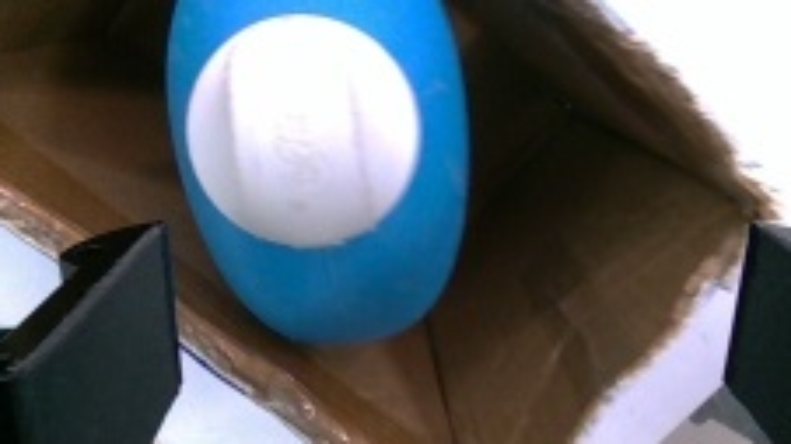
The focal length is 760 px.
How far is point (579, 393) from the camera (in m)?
0.16
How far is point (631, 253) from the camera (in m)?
0.17
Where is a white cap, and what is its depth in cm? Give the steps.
Location: (302, 113)
Edge pixels: (187, 131), (418, 131)
Span in the image = 418 - 187 = 231 px
Real span ≈ 3.2 cm
Depth = focal length · real span / span in the image = 760 · 3.2 / 231 = 10.5 cm
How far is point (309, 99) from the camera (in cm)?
10.1
